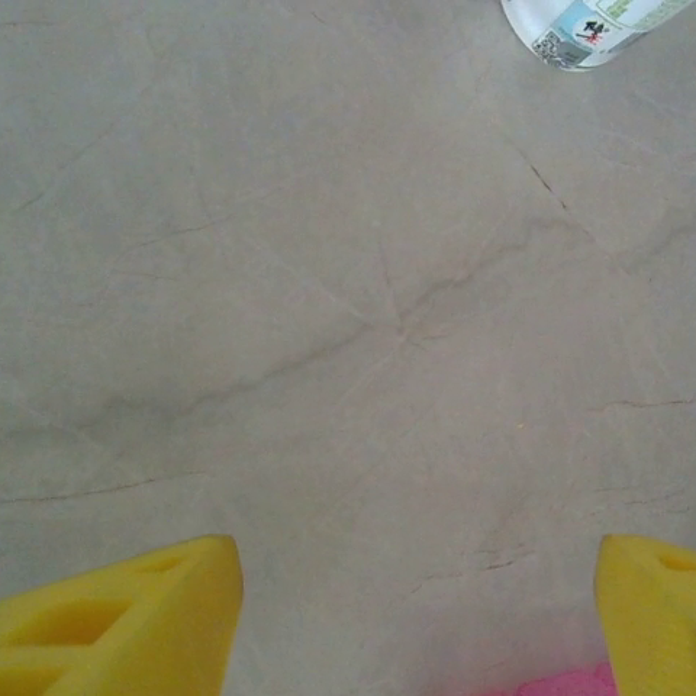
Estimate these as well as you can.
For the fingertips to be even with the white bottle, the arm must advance 119 millimeters.
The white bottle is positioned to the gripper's right.
